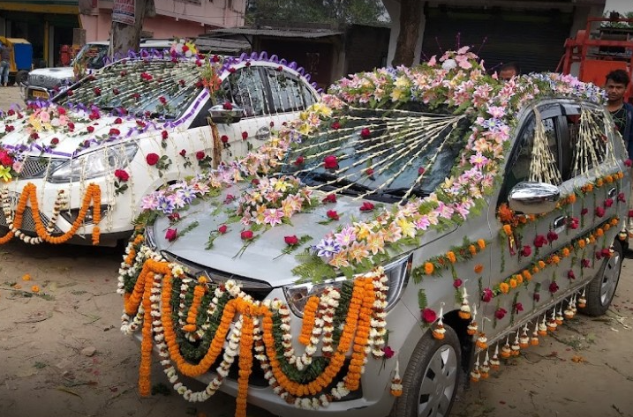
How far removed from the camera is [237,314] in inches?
115

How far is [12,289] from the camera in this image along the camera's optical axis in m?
5.07

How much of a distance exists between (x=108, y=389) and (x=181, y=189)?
128 centimetres

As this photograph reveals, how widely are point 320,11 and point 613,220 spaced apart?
3703cm

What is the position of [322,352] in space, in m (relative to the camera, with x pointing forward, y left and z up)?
(2.86, -0.03, -0.66)

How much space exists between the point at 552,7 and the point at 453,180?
12.1m

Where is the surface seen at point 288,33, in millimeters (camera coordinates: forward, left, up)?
(20250, 920, 5720)

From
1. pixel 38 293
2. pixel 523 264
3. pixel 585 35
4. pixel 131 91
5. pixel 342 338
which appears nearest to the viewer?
pixel 342 338

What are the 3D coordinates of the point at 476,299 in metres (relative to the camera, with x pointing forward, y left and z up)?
(3.42, -0.88, -0.50)

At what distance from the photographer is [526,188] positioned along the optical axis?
136 inches

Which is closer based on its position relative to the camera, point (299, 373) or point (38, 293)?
point (299, 373)

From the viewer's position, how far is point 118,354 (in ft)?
13.6

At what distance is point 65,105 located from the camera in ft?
20.9

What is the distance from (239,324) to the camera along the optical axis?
114 inches

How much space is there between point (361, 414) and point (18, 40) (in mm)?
24376

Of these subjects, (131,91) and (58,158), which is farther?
(131,91)

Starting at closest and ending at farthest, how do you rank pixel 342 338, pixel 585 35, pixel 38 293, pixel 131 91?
1. pixel 342 338
2. pixel 38 293
3. pixel 131 91
4. pixel 585 35

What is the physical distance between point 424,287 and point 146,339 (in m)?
1.50

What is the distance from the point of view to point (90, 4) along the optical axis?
2247 centimetres

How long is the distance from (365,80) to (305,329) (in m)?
2.37

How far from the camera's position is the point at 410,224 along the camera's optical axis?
316cm

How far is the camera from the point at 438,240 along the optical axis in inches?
126
